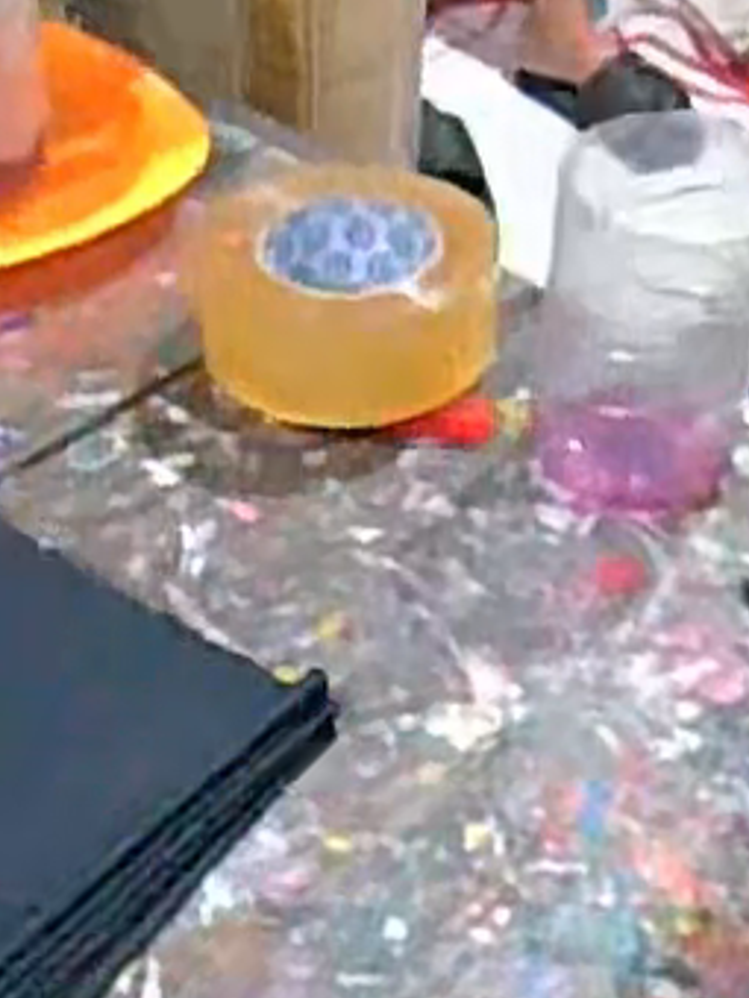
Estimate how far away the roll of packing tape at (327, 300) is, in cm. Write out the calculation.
Endpoints: (192, 298), (499, 298)
Physical size ≈ 13.5 cm
Size in the image = 499 - 192 = 307 px
Focal length ≈ 1870 px
Distance from the camera = focal length * physical size / size in the image = 1870 * 13.5 / 307 = 82.2 cm
